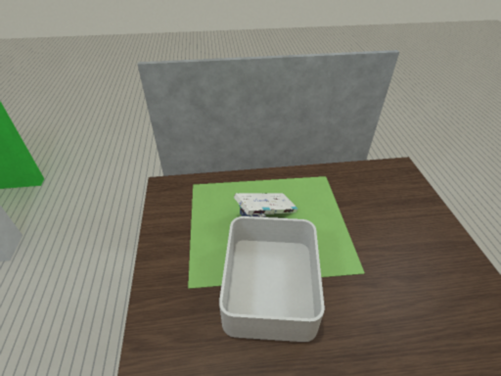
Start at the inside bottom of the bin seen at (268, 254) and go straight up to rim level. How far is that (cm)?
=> 9.3
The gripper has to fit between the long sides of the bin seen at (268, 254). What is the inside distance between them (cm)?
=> 20.5
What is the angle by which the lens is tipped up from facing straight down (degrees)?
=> 47
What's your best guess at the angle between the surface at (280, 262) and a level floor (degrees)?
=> 0
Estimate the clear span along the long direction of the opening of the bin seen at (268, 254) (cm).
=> 25.8
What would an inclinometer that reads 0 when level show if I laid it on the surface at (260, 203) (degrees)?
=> 27
